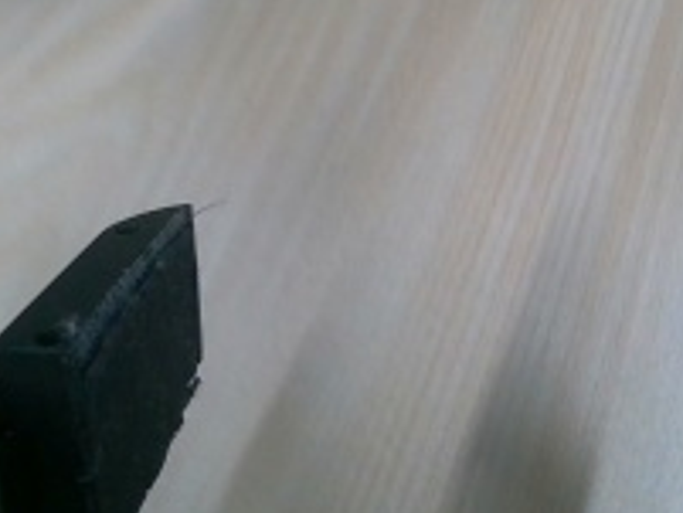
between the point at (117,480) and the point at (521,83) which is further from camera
The point at (521,83)

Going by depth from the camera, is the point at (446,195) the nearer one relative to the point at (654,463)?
No

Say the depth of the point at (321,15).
Roughly 0.167 meters

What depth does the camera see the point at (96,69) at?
Roughly 0.161 meters

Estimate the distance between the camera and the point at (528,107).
Roughly 0.156 meters

